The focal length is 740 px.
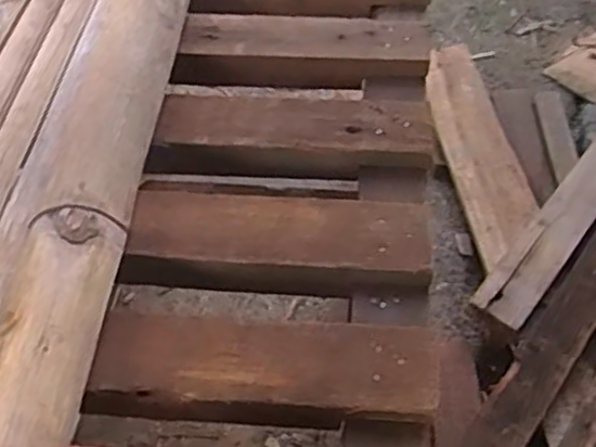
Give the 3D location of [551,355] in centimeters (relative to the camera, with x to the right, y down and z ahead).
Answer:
(29.0, 15.1, 83.2)

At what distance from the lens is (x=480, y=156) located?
1.104 meters

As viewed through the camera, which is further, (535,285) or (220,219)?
(535,285)

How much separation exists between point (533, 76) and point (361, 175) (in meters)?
0.838

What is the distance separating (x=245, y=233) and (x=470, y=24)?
102.2 centimetres

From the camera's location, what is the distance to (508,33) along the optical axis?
1376 millimetres

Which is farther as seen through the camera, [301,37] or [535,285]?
[535,285]

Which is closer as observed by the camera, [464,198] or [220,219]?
[220,219]

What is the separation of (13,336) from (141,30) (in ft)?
0.959

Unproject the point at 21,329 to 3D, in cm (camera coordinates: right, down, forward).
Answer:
(-16.6, 6.4, 45.6)

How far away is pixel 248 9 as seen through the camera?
715mm

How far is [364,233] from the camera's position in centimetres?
52.4

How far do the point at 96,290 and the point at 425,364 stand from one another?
217 mm

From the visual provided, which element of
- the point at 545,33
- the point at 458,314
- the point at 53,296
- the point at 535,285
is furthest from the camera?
the point at 545,33

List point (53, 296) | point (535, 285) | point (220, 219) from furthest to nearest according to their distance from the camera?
point (535, 285)
point (220, 219)
point (53, 296)

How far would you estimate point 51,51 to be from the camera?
646mm

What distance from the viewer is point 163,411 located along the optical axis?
0.475 meters

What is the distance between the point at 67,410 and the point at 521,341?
578 mm

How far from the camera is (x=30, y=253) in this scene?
0.501 m

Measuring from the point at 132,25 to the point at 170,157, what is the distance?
0.409ft

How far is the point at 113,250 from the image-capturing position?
508 mm

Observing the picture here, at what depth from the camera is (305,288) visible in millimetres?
536

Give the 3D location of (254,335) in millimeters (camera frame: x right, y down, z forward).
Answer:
(-28, 72, 479)
